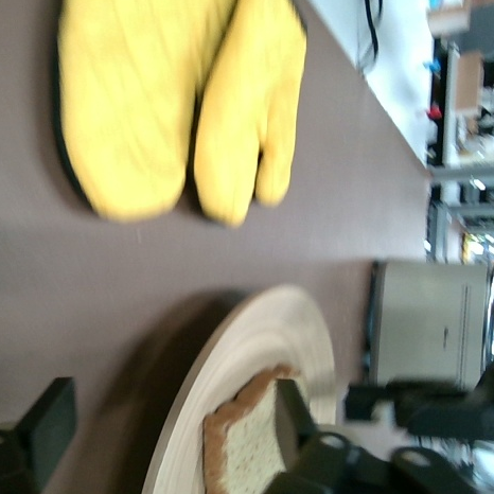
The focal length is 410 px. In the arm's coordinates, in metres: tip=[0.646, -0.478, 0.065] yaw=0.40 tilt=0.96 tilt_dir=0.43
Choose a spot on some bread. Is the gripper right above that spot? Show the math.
Bread: pixel (243, 456)
Spot straight below the gripper: (61, 374)
Gap right in the image ≈ 0.137 m
Gap up in the image ≈ -0.101 m
Image right, in the arm's axes = (cos(yaw), sin(yaw)) = (cos(0.40), sin(0.40)) = (0.921, 0.389)
Image up, in the arm's axes = (-sin(yaw), cos(yaw)) = (-0.389, 0.921)
Move = gap right × image right + gap up × image up = 0.137 × (0.921, 0.389) + (-0.101) × (-0.389, 0.921) = (0.165, -0.040) m
Target = tip + move = (0.646, -0.478) + (0.165, -0.040) = (0.811, -0.518) m
Length of the move = √(0.165² + (-0.040)²) = 0.170 m
Lined up (within 0.02 m)? 0.170 ≥ 0.02, so no
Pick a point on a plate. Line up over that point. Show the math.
Plate: pixel (276, 328)
Spot straight below the gripper: (61, 374)
Gap right in the image ≈ 0.192 m
Gap up in the image ≈ -0.014 m (measured parallel to the ground, though from here the point appears above the landing spot)
Image right, in the arm's axes = (cos(yaw), sin(yaw)) = (cos(0.40), sin(0.40)) = (0.921, 0.389)
Image up, in the arm's axes = (-sin(yaw), cos(yaw)) = (-0.389, 0.921)
Move = gap right × image right + gap up × image up = 0.192 × (0.921, 0.389) + (-0.014) × (-0.389, 0.921) = (0.182, 0.062) m
Target = tip + move = (0.646, -0.478) + (0.182, 0.062) = (0.828, -0.416) m
Length of the move = √(0.182² + 0.062²) = 0.192 m
Lined up before the move (within 0.02 m)? 0.192 ≥ 0.02, so no
